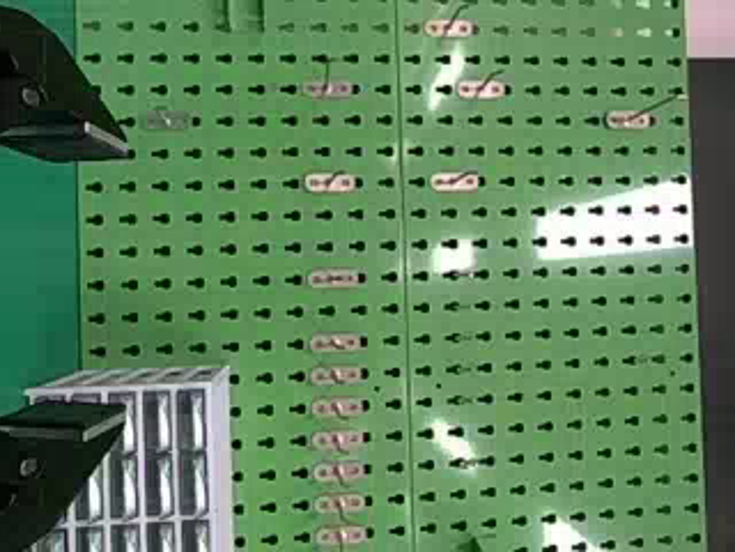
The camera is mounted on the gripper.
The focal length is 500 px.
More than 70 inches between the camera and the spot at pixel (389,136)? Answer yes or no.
No.
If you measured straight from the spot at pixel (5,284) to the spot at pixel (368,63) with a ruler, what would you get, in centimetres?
Looks like 60.0 centimetres.
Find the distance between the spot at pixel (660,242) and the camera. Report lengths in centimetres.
Estimated at 85.3 centimetres.
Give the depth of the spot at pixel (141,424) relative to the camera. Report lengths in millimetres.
582 millimetres from the camera.
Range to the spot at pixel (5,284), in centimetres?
Somewhere near 54.2 centimetres.
